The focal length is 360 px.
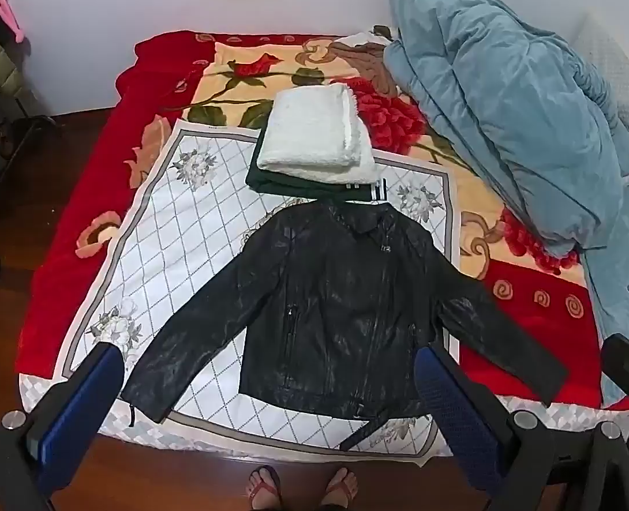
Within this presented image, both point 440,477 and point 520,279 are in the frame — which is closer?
point 520,279

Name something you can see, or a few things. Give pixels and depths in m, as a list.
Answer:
- white fleece (317,135): 0.780 m
- black leather jacket (334,305): 0.754 m
- dark green garment (294,184): 0.861 m
- rumpled blue duvet (519,127): 0.785 m
- white quilted mat (172,242): 0.830 m

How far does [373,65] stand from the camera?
3.761ft

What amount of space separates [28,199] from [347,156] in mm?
1709

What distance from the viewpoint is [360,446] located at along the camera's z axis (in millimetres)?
664

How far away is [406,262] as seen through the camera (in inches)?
31.56

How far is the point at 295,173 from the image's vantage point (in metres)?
0.830

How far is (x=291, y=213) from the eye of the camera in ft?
2.693

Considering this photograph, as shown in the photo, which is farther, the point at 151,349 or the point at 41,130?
the point at 41,130

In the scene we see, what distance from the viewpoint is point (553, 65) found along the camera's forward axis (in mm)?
765

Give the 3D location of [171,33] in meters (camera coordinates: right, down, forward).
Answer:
(-0.598, -0.972, 1.251)

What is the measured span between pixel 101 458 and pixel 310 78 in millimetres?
1581

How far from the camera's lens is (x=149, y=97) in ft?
3.451

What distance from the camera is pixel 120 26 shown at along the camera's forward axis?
3.934ft

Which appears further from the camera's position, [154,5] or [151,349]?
[154,5]

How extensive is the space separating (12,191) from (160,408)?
1.708m

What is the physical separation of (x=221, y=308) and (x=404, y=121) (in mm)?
771

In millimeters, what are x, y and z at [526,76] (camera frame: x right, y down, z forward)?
(587, -460, 750)
